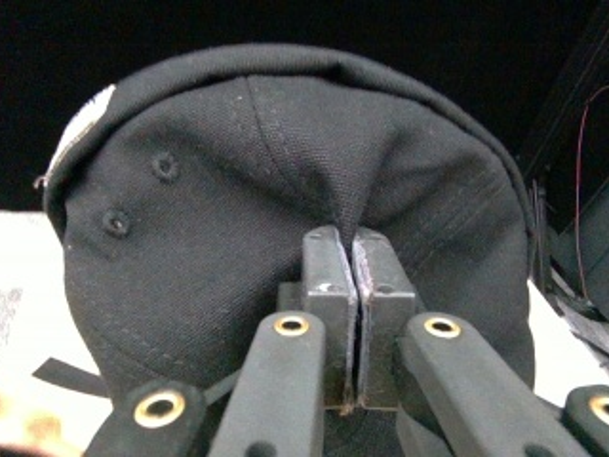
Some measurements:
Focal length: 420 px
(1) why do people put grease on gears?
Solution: grease cuts down friction and wear so the gears run smoothly and last longer.
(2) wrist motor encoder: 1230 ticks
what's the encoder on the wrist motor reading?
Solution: it's reading 1230 ticks.
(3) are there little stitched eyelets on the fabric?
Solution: yes, on the left side
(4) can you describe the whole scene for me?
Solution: a gripper with two dark jaws and brass-coloured pivot rings is pinching a dark fabric cap. the cap has stitched eyelets and fills most of the view, with a white surface showing behind it on both sides. the top of the background is nearly black, and there's a thin reddish wire over on the right.
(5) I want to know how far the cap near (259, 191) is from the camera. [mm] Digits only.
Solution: 106
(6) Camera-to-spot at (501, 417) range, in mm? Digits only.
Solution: 52
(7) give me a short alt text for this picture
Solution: a robot gripper pinching the fabric of a dark cap.
